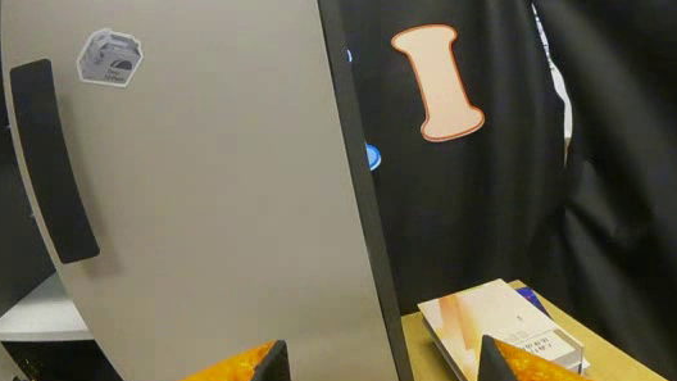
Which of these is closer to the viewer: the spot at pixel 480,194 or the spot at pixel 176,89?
spot at pixel 176,89
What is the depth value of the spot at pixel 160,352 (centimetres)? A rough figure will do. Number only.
29
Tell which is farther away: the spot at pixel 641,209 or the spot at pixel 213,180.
spot at pixel 641,209
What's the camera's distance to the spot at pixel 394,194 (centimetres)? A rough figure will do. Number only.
88
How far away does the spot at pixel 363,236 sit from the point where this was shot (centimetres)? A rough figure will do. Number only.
35
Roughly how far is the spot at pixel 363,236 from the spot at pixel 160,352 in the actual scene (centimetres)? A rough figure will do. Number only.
21
